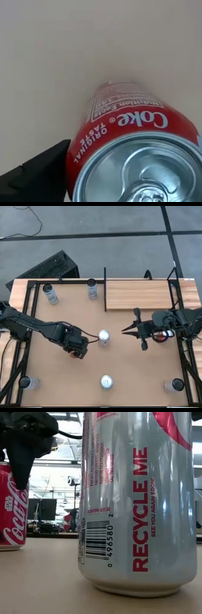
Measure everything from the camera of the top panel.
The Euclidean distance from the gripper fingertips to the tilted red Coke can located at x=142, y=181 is 3.6 centimetres.
